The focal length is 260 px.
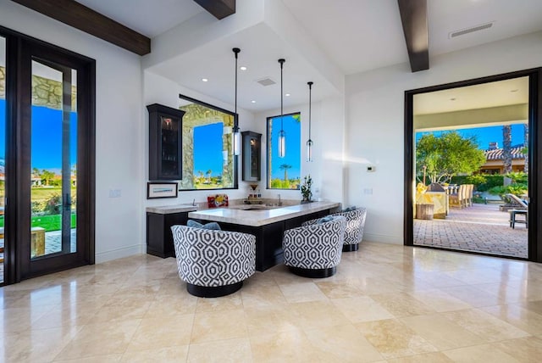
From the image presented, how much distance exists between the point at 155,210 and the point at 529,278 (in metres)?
5.35

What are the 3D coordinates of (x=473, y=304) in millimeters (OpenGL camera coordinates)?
(2030, -1234, -2643)

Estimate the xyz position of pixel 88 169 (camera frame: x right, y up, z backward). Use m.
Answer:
(-2.68, 0.18, -3.87)

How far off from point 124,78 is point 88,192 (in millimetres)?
1892

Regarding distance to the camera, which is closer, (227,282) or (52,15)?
(227,282)

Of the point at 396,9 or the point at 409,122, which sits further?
the point at 409,122

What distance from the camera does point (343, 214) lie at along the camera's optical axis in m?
4.61

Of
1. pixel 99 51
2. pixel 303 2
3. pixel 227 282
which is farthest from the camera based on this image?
pixel 99 51

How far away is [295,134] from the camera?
6539mm

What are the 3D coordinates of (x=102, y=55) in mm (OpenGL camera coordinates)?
(-2550, 1898, -3984)

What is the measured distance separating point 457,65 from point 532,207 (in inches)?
102

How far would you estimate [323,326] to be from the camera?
2.24 m

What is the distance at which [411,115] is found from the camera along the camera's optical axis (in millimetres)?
5070

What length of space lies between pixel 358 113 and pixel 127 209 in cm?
476

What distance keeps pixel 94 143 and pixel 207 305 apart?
116 inches

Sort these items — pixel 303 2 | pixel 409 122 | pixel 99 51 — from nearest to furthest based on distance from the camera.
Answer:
pixel 303 2 → pixel 99 51 → pixel 409 122

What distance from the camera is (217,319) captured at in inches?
92.7

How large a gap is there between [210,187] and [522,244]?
20.6ft

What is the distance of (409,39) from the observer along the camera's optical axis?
12.7ft

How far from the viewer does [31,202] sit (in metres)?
3.37

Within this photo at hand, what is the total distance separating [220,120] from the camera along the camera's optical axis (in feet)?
20.2

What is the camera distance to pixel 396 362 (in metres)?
1.80
